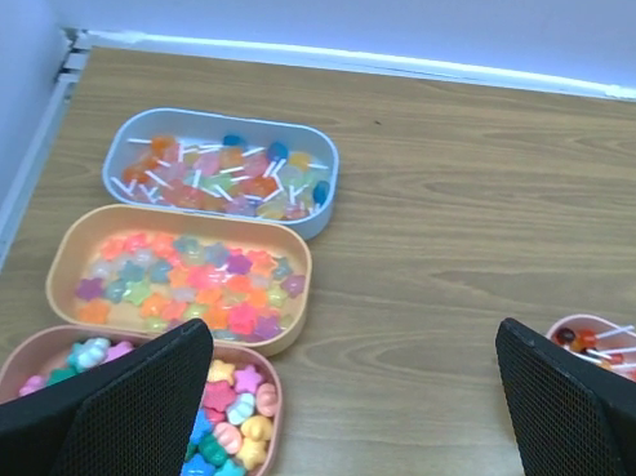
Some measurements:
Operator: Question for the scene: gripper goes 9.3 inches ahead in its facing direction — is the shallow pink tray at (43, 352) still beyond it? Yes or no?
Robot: no
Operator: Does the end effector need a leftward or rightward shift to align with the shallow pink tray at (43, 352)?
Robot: left
